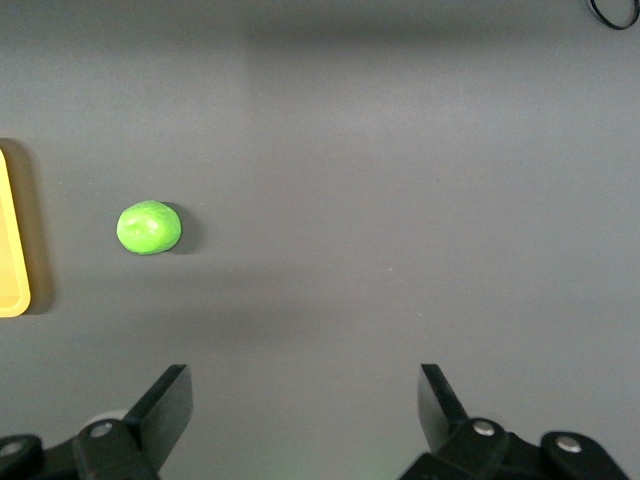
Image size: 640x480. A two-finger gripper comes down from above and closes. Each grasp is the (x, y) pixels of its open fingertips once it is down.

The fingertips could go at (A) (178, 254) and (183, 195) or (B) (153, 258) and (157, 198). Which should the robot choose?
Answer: B

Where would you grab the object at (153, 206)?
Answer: [[136, 197], [163, 257]]

